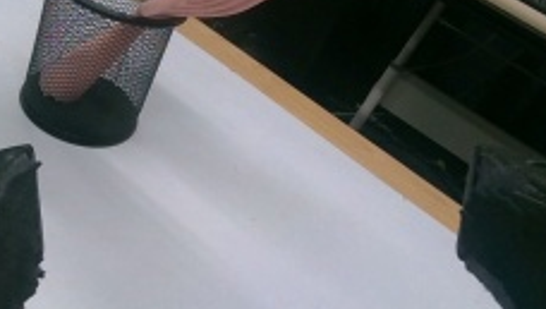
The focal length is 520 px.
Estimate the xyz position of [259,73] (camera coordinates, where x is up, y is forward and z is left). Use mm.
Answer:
(91, 582, 16)

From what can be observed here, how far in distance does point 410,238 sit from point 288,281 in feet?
0.470

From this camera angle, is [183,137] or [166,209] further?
[183,137]

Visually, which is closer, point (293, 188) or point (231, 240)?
point (231, 240)

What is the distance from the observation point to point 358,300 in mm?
340

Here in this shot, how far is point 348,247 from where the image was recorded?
0.378 metres

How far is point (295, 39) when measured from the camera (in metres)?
1.885

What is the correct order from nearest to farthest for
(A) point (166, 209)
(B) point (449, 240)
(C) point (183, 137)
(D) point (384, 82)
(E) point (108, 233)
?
(E) point (108, 233), (A) point (166, 209), (C) point (183, 137), (B) point (449, 240), (D) point (384, 82)

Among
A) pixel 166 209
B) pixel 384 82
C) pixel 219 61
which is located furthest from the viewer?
pixel 384 82

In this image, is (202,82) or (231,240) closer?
(231,240)

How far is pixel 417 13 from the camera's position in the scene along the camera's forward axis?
1719 millimetres

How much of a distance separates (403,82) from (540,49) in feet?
2.273

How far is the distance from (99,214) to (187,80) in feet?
0.641

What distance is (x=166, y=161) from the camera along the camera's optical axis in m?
0.356

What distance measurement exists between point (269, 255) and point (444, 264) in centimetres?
15.9

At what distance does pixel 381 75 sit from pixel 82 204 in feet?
5.410

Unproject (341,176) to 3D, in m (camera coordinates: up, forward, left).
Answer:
(-0.018, 0.450, -0.056)

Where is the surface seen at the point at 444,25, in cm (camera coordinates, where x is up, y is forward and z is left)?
(39.6, 165.1, -51.6)

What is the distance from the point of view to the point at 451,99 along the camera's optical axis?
171.2 cm

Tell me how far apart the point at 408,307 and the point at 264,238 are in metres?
0.106

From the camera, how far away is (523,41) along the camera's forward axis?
3.451 feet

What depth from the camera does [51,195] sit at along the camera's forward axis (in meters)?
0.283

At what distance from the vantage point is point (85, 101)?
310 millimetres
